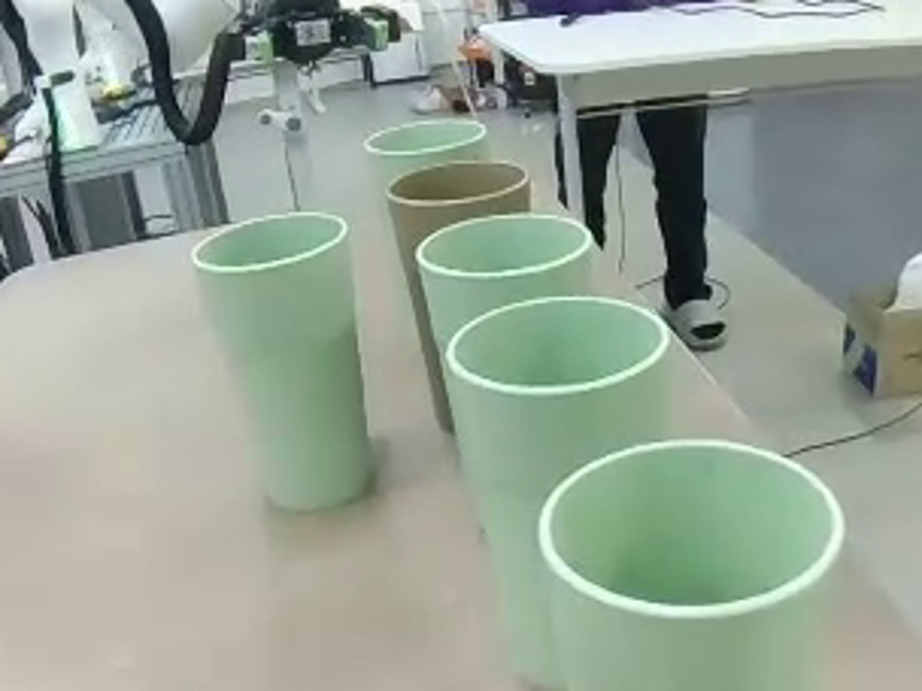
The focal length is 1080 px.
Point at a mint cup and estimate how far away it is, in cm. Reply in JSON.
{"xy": [689, 553], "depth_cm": 35.5}
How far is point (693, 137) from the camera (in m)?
2.65
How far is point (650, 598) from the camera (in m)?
0.36
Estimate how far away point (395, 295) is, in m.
0.93
